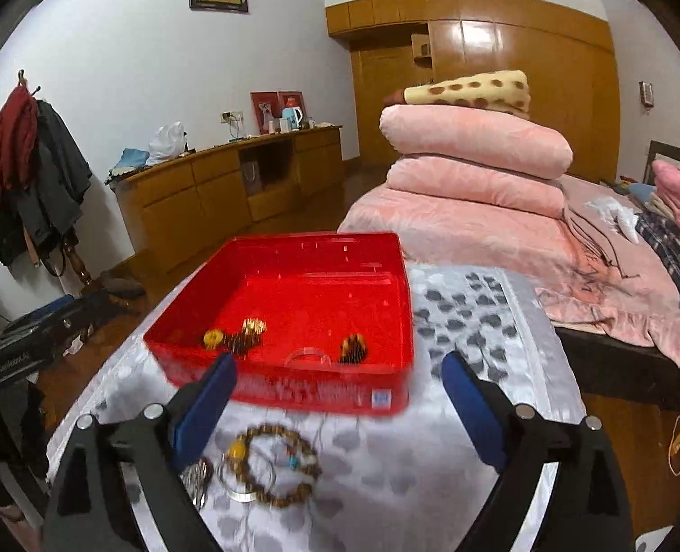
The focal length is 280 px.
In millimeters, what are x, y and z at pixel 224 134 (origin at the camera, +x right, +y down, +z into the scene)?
(-957, -1184, 1948)

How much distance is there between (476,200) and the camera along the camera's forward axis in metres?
0.781

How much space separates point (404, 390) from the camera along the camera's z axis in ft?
0.625

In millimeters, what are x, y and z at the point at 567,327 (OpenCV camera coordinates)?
(613, 134, 547)

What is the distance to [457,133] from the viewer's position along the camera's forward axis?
2.290 ft

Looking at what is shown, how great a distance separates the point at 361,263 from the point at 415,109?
2.207 feet

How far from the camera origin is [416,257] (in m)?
0.742

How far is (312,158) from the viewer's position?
232.2 centimetres

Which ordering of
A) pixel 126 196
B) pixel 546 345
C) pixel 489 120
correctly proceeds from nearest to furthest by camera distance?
pixel 546 345, pixel 489 120, pixel 126 196

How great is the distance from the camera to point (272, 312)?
34.6cm

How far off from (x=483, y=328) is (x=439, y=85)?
84.2cm

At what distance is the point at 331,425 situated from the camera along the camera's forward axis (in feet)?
0.675

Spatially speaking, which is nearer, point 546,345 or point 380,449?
point 380,449

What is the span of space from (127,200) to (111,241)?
37.5cm

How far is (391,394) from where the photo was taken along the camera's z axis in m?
0.188

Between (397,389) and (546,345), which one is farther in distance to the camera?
(546,345)

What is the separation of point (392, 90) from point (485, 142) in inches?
125.44

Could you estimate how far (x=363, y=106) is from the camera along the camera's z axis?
340.6 cm

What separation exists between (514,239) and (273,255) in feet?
1.950

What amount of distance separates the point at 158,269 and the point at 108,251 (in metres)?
0.484

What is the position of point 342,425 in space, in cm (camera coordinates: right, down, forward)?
(0.2, 12.3, 20.6)

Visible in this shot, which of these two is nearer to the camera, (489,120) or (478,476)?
(478,476)

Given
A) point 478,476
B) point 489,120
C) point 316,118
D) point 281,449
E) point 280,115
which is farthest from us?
point 316,118
